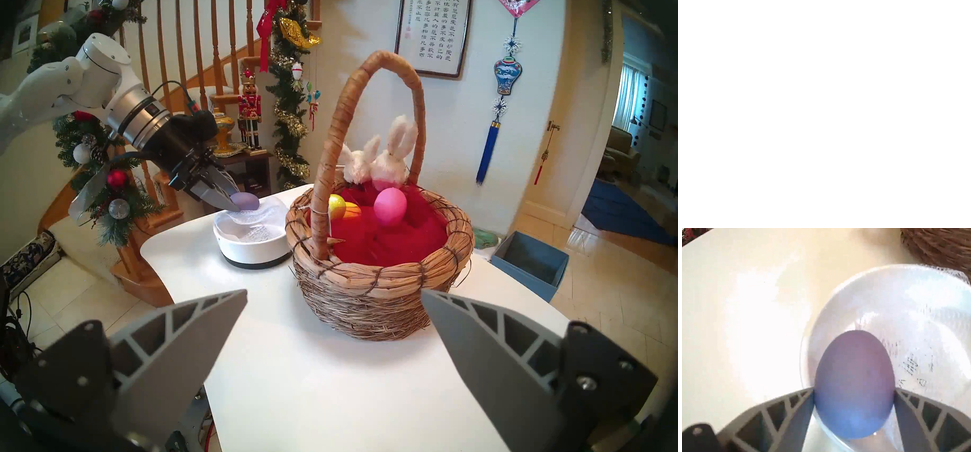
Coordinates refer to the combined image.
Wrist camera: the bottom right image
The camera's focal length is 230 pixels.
Input: So how far away from us is the smooth purple plastic egg at (x=854, y=385) in this picture? In centimeters, please. Answer in JSON.
Output: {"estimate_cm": 11.4}
Input: What's the range from the camera to point (x=851, y=414)? In centimeters, please. Answer in JSON.
Output: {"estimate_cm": 11.5}
Input: Measured from the camera, is point (x=880, y=268) farther than point (x=700, y=274)? Answer in JSON.
Output: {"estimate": false}
